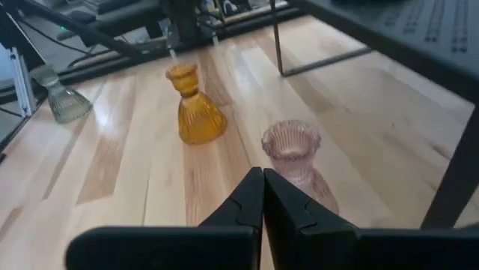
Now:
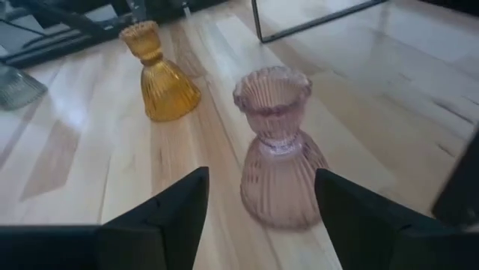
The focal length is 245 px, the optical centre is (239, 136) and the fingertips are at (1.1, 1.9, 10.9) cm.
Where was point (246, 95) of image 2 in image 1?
[271, 141]
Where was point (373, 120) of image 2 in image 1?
[376, 157]
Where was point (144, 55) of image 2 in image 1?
[183, 89]
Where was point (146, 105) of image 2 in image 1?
[180, 130]
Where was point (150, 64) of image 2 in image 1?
[187, 96]
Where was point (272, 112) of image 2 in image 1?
[290, 158]
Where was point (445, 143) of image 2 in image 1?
[434, 182]
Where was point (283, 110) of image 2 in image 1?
[298, 158]
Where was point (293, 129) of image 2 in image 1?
[306, 168]
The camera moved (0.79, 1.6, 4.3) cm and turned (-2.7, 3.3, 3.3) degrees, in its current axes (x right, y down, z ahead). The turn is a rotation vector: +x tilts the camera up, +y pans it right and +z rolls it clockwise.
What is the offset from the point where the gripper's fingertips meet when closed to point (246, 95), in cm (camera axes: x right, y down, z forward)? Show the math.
In image 1: (271, 141)
Lens distortion: small
Without the rotation = (271, 141) rotated by (2.7, -3.3, -3.3) degrees = (257, 128)
Disparity in y = 128 - 95 = 33 px
Pixels from centre = 128 - 136 = -8 px
Depth = (focal length · move down - pixels from centre · move ahead) / disparity = (245 · 1.6 - (-8) · 4.3) / 33 = (392 - (-34.4)) / 33 = 426.4 / 33 = 12.9 cm
Right of the camera = (x - centre x) · depth / focal length = (246 - 239) · 12.9 / 245 = 0.4 cm
Down from the camera = (y - centre y) · depth / focal length = (95 - 136) · 12.9 / 245 = -2.2 cm
From the fingertips = (right, down, depth) - fingertips = (0.4, -2.2, 12.9) - (1.1, 1.9, 10.9) = (-0.7, -4.1, 2.0) cm
Is that point where the fingertips would close? no
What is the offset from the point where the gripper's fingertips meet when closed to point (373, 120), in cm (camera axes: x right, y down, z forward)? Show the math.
In image 1: (376, 157)
Lens distortion: small
Without the rotation = (376, 157) rotated by (2.7, -3.3, -3.3) degrees = (358, 138)
Disparity in y = 138 - 120 = 18 px
Pixels from centre = 138 - 136 = 2 px
Depth = (focal length · move down - pixels from centre · move ahead) / disparity = (245 · 1.6 - 2 · 4.3) / 18 = (392 - 8.6) / 18 = 383.4 / 18 = 21.3 cm
Right of the camera = (x - centre x) · depth / focal length = (373 - 239) · 21.3 / 245 = 11.6 cm
Down from the camera = (y - centre y) · depth / focal length = (120 - 136) · 21.3 / 245 = -1.4 cm
From the fingertips = (right, down, depth) - fingertips = (11.6, -1.4, 21.3) - (1.1, 1.9, 10.9) = (10.5, -3.3, 10.4) cm
Is that point where the fingertips would close? no
